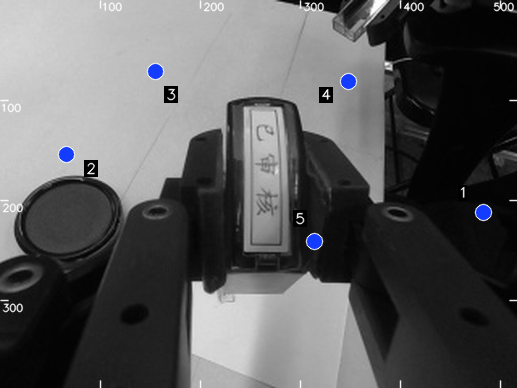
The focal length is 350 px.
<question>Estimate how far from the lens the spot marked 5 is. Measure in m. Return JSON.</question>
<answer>{"estimate_m": 0.093}</answer>
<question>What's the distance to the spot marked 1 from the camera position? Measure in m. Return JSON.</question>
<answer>{"estimate_m": 0.313}</answer>
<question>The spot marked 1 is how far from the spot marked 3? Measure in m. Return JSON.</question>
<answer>{"estimate_m": 0.332}</answer>
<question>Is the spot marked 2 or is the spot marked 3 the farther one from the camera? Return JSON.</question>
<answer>{"estimate": "spot marked 3"}</answer>
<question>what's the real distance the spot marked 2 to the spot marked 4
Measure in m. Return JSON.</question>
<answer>{"estimate_m": 0.295}</answer>
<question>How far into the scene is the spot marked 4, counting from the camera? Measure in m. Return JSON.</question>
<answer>{"estimate_m": 0.394}</answer>
